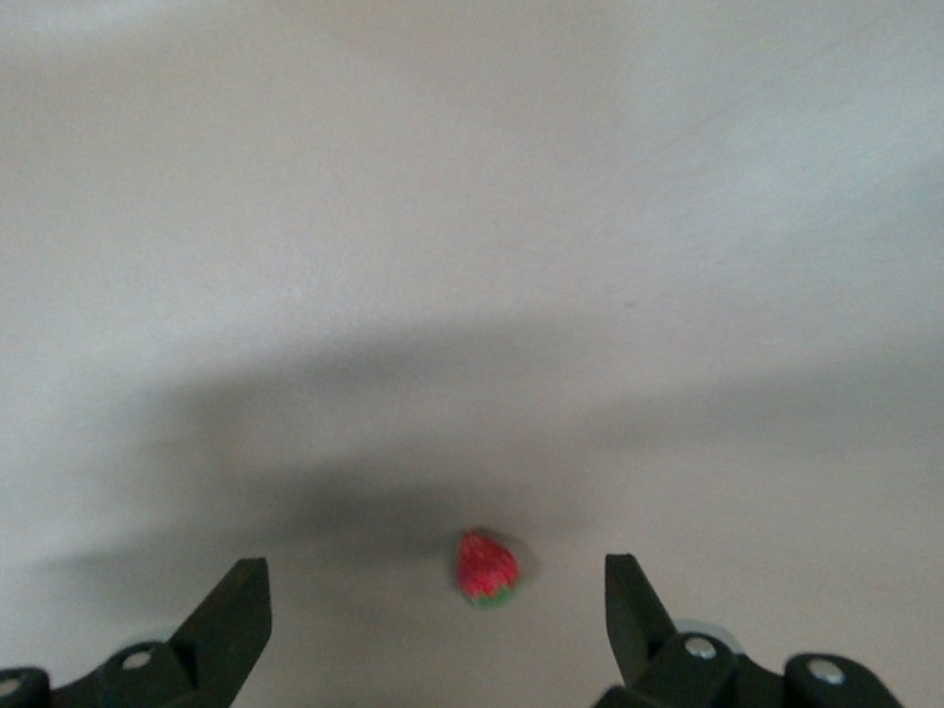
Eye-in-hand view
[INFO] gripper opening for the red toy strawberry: 1.3 inches
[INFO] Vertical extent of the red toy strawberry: 0.7 inches
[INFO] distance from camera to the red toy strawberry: 11.5 inches
